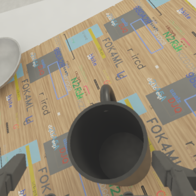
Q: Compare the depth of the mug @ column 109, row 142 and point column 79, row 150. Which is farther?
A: Farther: the mug @ column 109, row 142
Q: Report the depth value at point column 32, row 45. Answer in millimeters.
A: Roughly 373 mm.
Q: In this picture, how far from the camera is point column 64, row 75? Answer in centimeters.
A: That's 31.8 cm.
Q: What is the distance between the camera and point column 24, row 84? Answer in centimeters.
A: It's about 33.4 cm away.
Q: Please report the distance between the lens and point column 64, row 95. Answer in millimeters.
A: Looks like 301 mm.
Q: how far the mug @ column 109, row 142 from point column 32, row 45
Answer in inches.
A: It's about 9.9 in.
